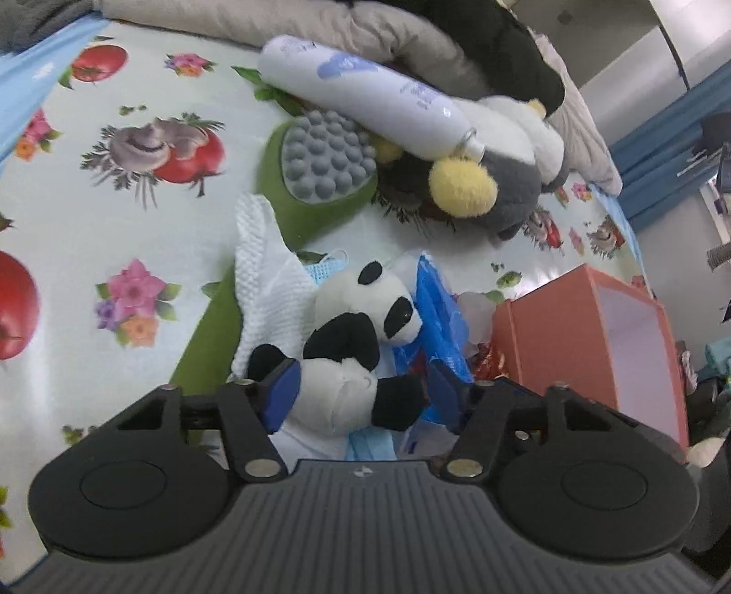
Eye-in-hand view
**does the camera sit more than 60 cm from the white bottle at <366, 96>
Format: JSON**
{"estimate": false}

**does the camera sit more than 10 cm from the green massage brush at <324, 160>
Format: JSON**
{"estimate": true}

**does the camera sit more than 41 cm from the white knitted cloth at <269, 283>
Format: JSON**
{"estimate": false}

